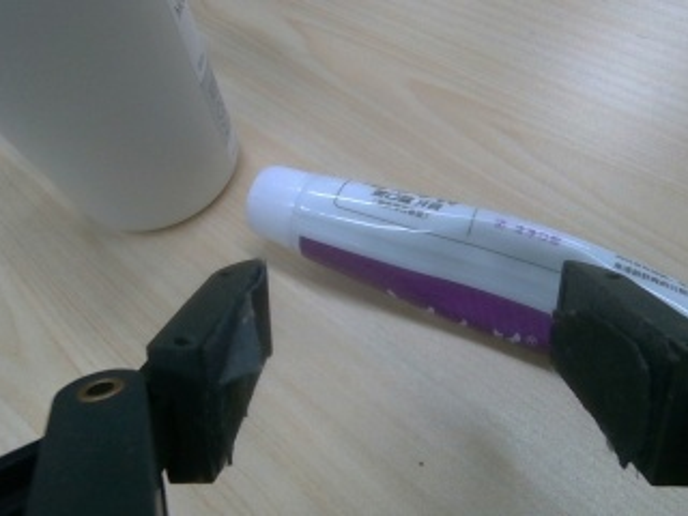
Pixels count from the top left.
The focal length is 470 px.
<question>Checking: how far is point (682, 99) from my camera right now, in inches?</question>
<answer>7.8</answer>
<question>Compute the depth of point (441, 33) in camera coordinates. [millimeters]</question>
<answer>237</answer>
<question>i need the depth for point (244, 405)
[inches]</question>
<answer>3.3</answer>
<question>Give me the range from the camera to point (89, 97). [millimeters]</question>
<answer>135</answer>
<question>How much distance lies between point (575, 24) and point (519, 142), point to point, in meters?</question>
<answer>0.090</answer>
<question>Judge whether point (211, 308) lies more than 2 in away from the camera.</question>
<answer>yes</answer>
